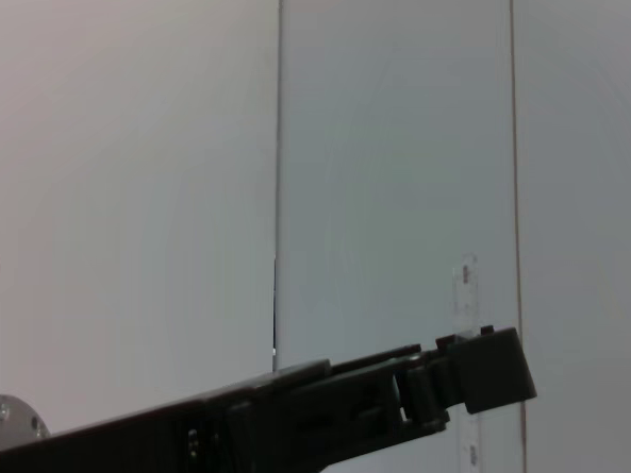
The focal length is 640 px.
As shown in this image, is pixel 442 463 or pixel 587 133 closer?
pixel 587 133

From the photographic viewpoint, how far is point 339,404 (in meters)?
0.137

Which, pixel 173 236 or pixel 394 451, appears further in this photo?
pixel 173 236

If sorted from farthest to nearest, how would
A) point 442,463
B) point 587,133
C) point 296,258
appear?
point 296,258, point 442,463, point 587,133

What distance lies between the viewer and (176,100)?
0.801 meters

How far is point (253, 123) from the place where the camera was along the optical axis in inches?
33.47

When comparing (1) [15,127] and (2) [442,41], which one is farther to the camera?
(1) [15,127]

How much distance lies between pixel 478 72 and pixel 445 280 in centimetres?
18.7

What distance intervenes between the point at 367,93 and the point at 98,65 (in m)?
0.319

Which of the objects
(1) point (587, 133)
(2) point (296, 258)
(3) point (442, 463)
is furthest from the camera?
(2) point (296, 258)

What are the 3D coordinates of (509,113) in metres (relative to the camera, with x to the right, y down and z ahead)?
(0.160, -0.102, 0.531)

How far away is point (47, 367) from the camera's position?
721 millimetres

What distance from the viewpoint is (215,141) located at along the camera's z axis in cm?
82.3

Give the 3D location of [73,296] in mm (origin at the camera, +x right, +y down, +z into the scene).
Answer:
(-270, 67, 735)

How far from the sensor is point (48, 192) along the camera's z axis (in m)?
0.722

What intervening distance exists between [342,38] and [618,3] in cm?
36.3

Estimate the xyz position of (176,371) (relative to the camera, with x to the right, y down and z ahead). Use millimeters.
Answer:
(-168, 163, 787)

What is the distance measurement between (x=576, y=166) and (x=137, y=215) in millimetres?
500

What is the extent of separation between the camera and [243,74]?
2.783ft

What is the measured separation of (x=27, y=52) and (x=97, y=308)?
0.297 metres

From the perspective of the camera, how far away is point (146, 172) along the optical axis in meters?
0.777

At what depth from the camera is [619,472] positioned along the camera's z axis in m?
0.431

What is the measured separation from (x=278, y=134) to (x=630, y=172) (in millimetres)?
519
